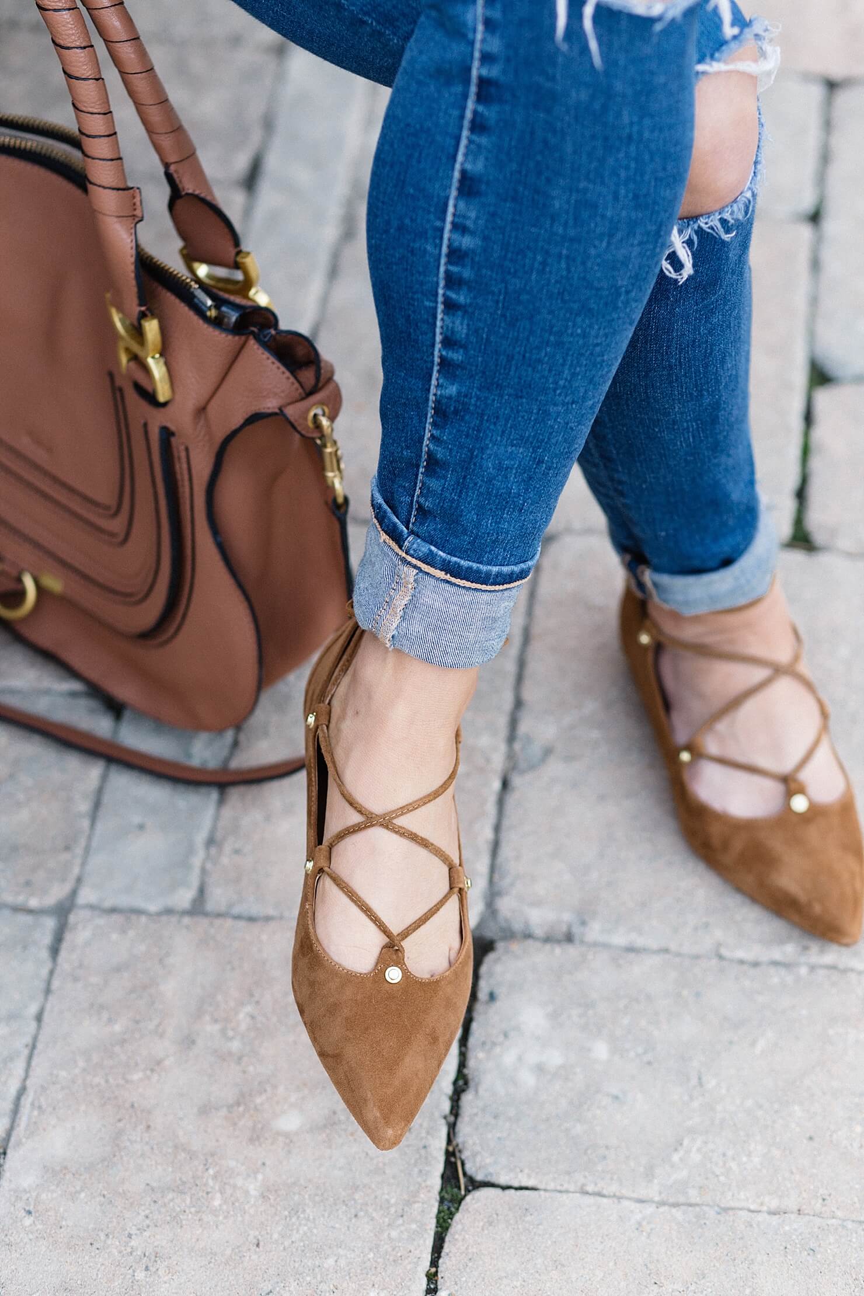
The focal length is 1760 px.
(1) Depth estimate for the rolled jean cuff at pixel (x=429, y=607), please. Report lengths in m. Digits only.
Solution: 0.828
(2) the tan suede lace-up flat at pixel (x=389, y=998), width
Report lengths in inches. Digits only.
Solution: 3.5
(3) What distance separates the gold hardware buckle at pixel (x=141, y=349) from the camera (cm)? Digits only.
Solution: 92.4
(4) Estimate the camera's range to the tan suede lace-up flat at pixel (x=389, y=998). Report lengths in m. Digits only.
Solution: 0.890
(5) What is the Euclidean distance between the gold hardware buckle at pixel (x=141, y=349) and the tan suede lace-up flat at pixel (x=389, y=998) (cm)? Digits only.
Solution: 36.1
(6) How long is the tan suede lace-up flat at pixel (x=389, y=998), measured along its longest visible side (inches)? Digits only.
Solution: 10.1
